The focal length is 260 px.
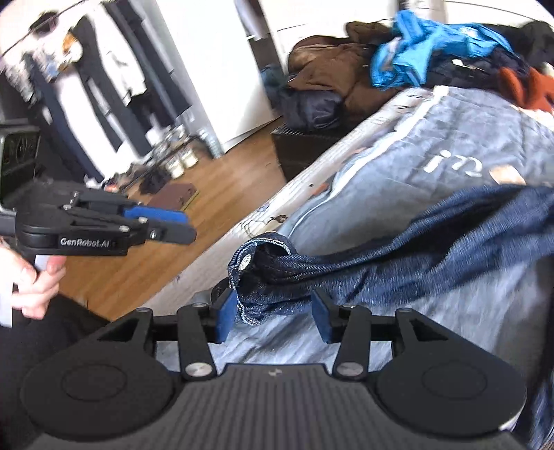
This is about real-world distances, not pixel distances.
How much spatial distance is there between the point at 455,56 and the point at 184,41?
1.256m

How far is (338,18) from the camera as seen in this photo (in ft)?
4.519

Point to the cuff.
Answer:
[258,263]

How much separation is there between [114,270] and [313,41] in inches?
54.63

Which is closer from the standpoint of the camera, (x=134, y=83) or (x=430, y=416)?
(x=430, y=416)

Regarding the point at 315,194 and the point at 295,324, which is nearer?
the point at 295,324

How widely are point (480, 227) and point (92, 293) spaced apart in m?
1.434

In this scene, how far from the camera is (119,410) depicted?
0.038 metres

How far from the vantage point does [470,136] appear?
298mm

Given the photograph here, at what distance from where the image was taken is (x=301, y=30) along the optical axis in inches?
59.87

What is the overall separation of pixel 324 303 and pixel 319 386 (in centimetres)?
5.5

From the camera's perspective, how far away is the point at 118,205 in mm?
194

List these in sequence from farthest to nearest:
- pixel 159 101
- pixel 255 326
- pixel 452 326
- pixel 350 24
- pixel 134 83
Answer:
pixel 159 101 → pixel 134 83 → pixel 350 24 → pixel 255 326 → pixel 452 326

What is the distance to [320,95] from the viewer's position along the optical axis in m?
0.738

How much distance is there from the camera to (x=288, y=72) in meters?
0.888

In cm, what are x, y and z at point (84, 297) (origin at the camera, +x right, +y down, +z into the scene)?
(-98.4, 33.1, 104.5)

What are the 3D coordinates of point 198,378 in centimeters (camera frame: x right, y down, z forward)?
(-1.8, 3.5, 5.3)

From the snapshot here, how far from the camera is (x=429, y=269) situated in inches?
6.22
